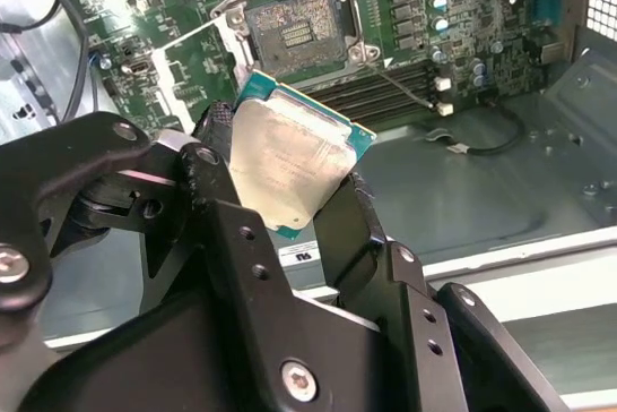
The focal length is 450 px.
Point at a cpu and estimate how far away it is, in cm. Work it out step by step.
Position in the image: (292, 151)
Opposite edges: (232, 129), (336, 188)
Size in pixels = sqrt((336 - 232)^2 + (188 - 129)^2) = 120 px
Actual size: about 3.9 cm
Distance from the camera = focal length * actual size / size in pixels = 450 * 3.9 / 120 = 14.6 cm
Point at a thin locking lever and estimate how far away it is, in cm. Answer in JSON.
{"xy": [417, 97], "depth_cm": 32.2}
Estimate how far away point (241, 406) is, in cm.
6.2
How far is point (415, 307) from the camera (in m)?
0.094
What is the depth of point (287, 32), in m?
0.298
